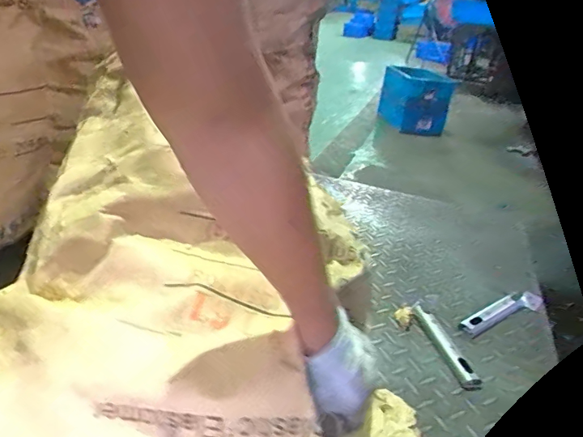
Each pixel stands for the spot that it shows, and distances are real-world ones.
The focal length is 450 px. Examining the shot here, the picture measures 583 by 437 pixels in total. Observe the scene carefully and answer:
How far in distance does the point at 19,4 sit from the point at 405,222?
81.9 cm

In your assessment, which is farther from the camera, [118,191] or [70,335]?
[118,191]

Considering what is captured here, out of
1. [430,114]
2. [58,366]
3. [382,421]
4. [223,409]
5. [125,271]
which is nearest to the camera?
[223,409]

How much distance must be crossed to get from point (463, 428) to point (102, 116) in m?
0.59

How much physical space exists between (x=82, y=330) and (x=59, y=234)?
0.12 metres

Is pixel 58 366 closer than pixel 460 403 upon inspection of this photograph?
Yes

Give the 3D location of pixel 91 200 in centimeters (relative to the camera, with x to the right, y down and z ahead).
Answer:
(-19.7, -1.8, 44.2)

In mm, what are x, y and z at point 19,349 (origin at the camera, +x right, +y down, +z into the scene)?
(-245, 118, 403)

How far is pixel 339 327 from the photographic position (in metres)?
0.40

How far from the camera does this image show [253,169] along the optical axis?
11.99 inches

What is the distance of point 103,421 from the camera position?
0.35 metres

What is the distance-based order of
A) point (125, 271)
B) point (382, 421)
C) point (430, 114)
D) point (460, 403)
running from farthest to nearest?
point (430, 114) > point (460, 403) > point (382, 421) > point (125, 271)

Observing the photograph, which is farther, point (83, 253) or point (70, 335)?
point (83, 253)

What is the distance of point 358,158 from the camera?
2.31 metres

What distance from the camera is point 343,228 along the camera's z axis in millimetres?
507

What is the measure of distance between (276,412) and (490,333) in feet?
1.72

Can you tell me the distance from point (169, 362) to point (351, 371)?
0.16m

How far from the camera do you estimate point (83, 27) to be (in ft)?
2.67

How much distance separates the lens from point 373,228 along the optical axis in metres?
1.01

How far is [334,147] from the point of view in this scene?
2486mm

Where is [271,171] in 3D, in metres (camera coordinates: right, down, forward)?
(-0.014, -0.032, 0.312)

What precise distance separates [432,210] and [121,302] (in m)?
0.91

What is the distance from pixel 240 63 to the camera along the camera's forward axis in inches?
10.58
